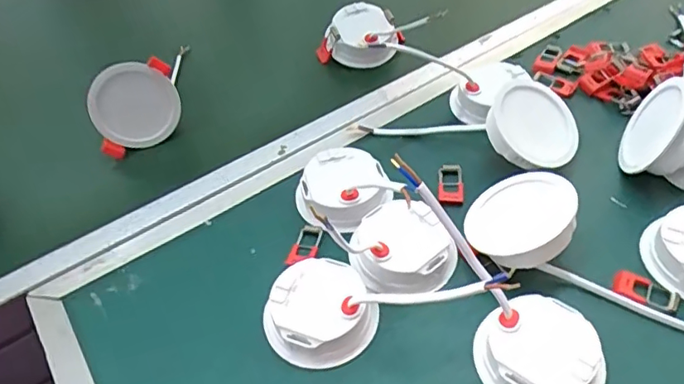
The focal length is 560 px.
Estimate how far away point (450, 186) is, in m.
0.42
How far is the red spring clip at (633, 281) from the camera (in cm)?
35.1
